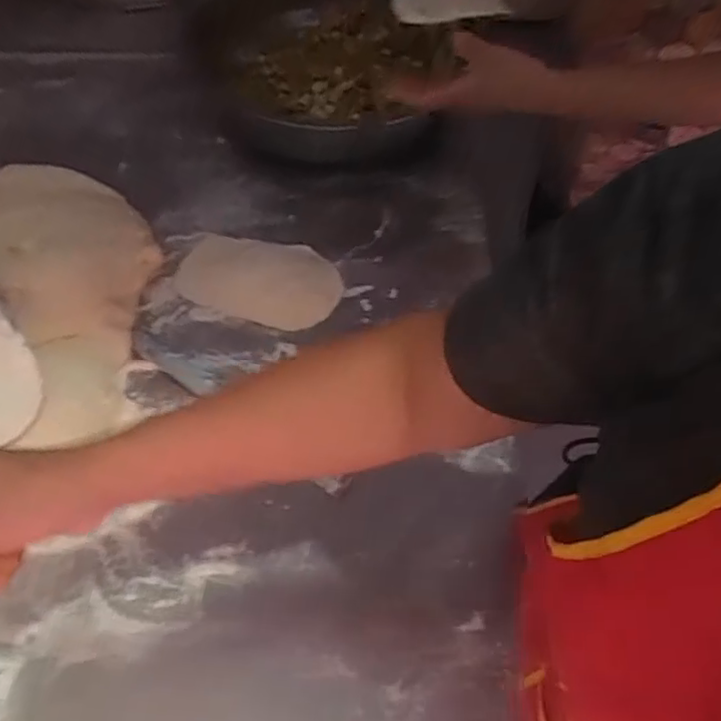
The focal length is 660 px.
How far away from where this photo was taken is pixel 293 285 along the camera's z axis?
76.9 cm

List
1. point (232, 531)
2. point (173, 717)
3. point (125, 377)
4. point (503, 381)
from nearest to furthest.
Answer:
point (503, 381) < point (173, 717) < point (232, 531) < point (125, 377)

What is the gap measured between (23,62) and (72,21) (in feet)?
0.47

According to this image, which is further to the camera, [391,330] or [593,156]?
[593,156]

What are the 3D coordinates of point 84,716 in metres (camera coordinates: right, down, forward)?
(-0.227, 0.292, 0.542)

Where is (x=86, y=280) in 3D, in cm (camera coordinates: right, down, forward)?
(-28.9, -8.5, 69.5)

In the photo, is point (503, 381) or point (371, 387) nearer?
point (503, 381)

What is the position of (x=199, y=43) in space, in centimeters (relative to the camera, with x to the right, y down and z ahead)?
(-26.7, -52.5, 109.1)

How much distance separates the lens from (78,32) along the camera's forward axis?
108.1cm

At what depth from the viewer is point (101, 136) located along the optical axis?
91.5 cm

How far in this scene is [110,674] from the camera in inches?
22.01

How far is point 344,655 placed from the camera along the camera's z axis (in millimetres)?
565

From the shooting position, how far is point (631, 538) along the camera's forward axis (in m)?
0.27

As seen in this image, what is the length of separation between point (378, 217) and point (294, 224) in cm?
11.1

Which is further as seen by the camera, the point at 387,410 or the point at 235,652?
the point at 235,652

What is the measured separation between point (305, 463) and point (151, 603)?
28.5cm

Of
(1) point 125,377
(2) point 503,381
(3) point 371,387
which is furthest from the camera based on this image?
(1) point 125,377

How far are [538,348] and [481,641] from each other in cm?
37.7

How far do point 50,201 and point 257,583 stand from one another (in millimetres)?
485

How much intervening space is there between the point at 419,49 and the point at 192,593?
0.81 meters

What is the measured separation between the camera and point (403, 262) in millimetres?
793

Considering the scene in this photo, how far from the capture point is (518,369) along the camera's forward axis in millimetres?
311

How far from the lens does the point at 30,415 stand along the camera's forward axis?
61.4 centimetres
